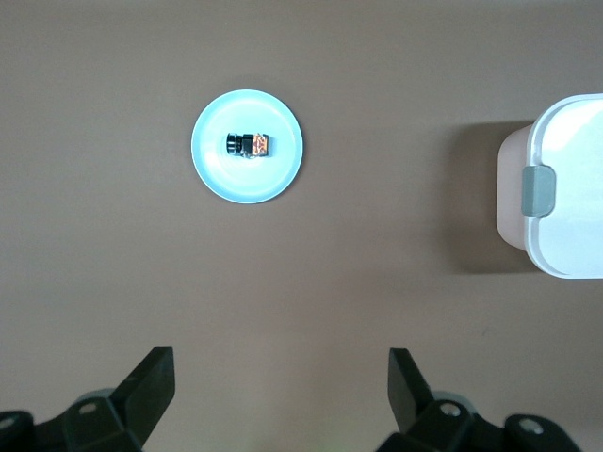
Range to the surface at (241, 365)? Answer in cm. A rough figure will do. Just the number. 67
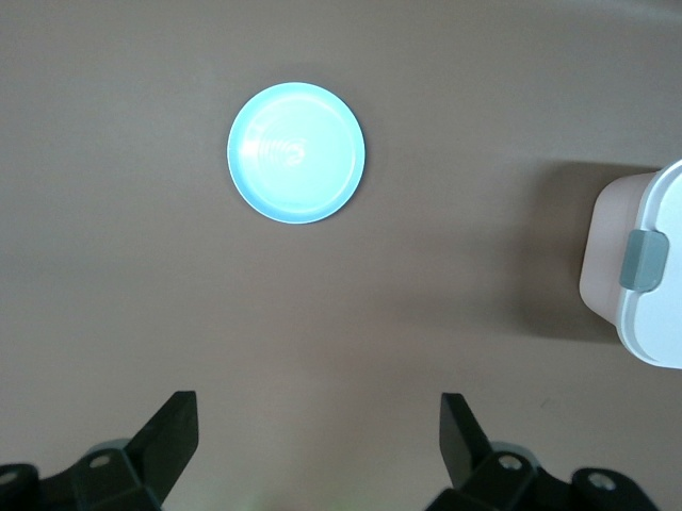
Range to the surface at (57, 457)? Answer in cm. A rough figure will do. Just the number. 66
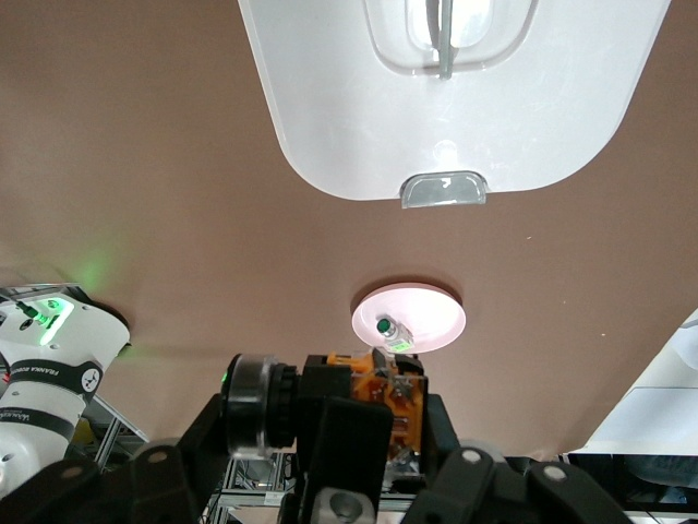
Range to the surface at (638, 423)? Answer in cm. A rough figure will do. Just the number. 99
